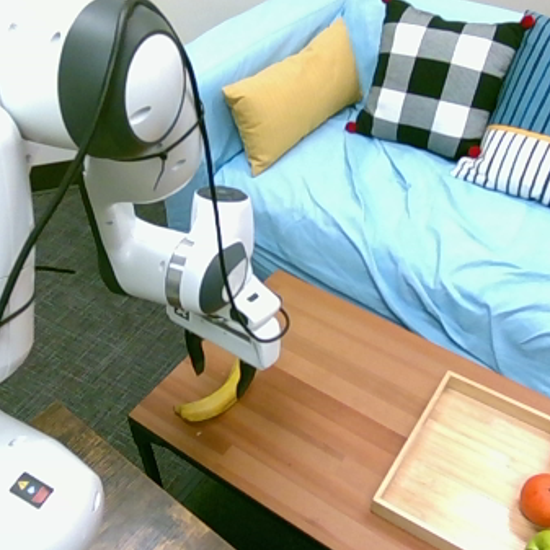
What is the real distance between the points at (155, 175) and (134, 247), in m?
0.221
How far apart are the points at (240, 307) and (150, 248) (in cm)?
16.2
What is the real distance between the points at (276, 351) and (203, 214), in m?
0.244
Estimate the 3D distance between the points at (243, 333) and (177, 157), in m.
0.400
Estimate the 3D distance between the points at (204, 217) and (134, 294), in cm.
13.5
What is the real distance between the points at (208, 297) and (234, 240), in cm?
9.0
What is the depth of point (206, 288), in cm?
80.4
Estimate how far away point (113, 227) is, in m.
0.766
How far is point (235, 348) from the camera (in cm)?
98.7
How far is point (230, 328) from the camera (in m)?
0.977
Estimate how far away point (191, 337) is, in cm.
105.5
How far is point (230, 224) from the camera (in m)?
0.845
